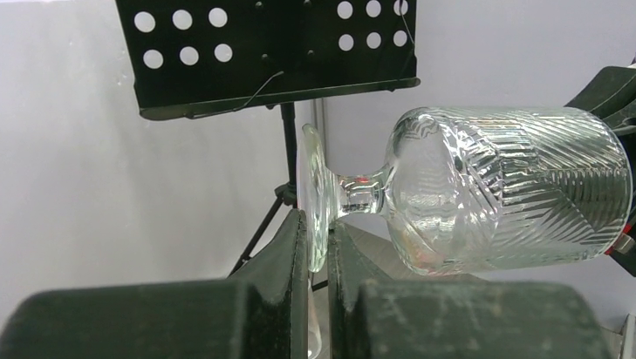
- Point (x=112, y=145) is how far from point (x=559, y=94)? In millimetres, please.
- 745 mm
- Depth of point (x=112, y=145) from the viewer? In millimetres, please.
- 627 mm
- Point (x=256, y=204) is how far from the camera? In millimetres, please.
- 908 mm
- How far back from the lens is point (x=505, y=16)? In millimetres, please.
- 620 mm
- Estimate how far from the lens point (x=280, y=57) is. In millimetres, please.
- 517 mm
